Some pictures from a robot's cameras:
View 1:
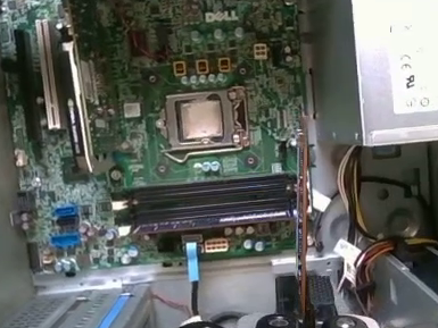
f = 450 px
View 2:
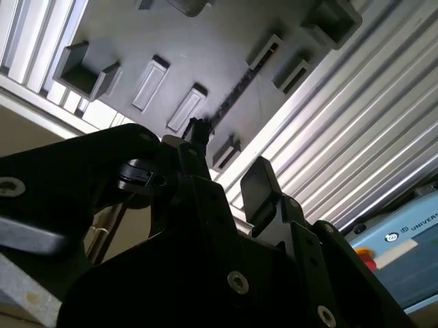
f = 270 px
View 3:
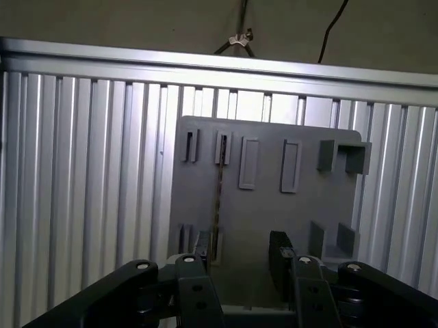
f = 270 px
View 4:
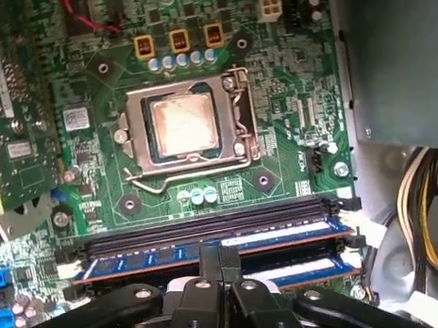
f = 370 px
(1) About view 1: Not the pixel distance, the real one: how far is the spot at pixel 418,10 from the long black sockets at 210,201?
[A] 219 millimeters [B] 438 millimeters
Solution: A
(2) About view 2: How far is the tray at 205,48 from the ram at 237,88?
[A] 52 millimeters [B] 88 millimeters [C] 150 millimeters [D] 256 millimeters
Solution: A
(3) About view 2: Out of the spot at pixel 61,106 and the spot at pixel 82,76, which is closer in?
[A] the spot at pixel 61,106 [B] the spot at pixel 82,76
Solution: B
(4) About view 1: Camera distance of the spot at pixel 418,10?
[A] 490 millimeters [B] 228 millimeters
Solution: B
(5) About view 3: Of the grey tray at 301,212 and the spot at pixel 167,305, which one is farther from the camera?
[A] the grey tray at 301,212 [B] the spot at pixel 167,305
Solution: A
